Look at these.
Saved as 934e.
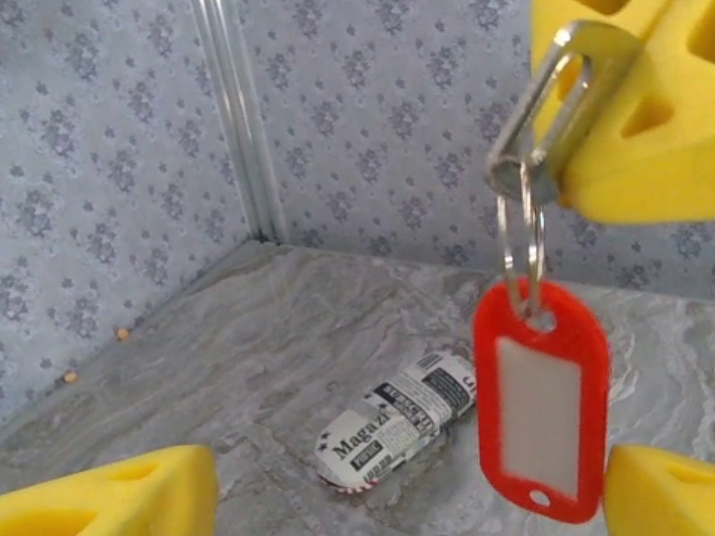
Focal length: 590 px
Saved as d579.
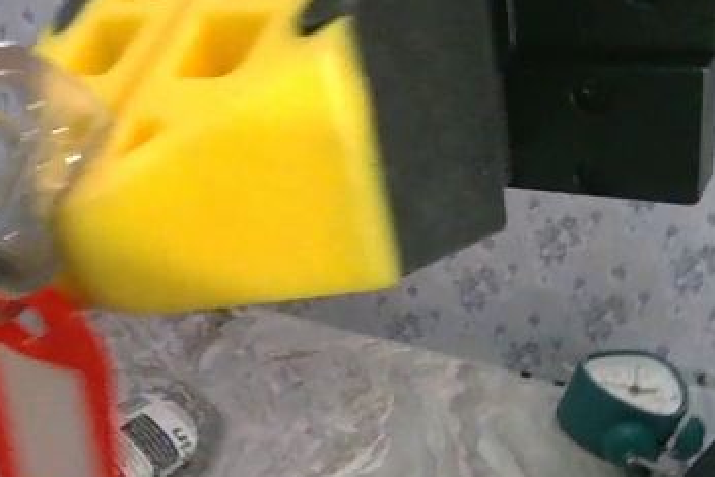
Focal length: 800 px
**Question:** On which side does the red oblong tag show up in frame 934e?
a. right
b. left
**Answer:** a.

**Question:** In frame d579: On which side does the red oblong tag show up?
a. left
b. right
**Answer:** a.

